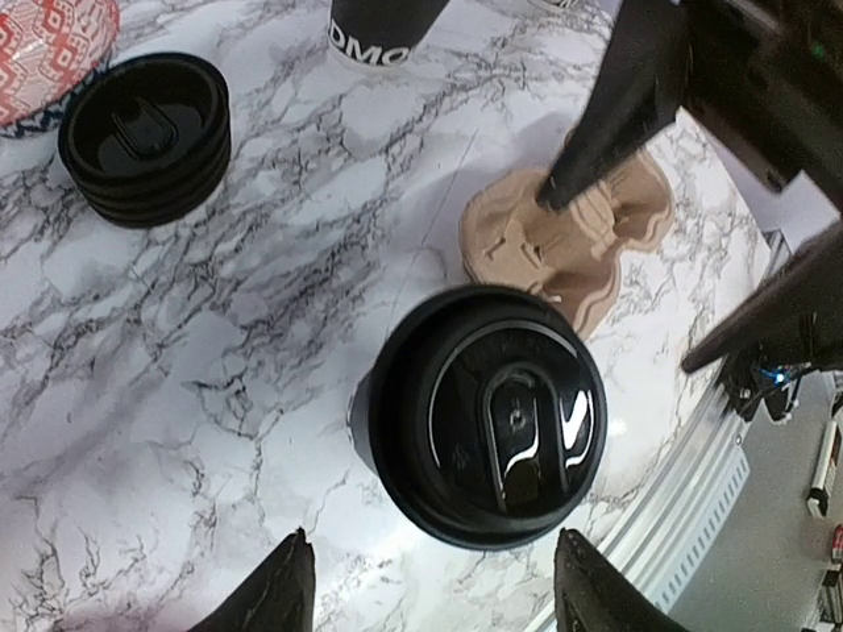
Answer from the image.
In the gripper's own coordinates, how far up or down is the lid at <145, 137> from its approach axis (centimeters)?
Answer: The gripper's vertical error to the lid at <145, 137>, expressed in its own frame, is 9.8 cm up.
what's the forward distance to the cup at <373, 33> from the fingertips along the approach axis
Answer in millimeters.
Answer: Around 232 mm forward.
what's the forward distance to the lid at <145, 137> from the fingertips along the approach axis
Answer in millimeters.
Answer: Around 139 mm forward.
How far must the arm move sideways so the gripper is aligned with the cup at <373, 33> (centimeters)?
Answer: Roughly 3.7 cm to the left.
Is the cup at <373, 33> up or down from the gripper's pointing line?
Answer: In the gripper's frame, pointing straight at the cup at <373, 33> requires the gripper to move up.
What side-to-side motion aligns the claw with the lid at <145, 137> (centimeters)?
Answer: Roughly 14.5 cm to the left for the lid at <145, 137>.
